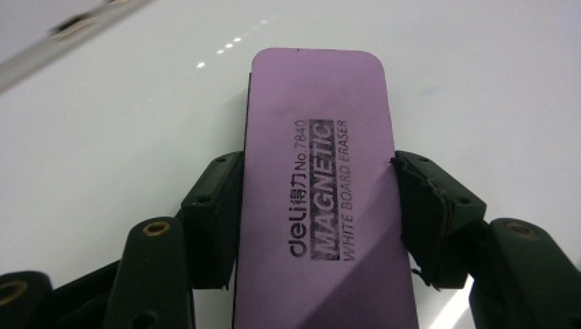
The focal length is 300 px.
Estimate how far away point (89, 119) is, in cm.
14.0
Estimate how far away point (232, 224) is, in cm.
7.7
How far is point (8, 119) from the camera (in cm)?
14.1
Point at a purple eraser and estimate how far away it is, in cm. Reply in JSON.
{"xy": [324, 277], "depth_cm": 7.6}
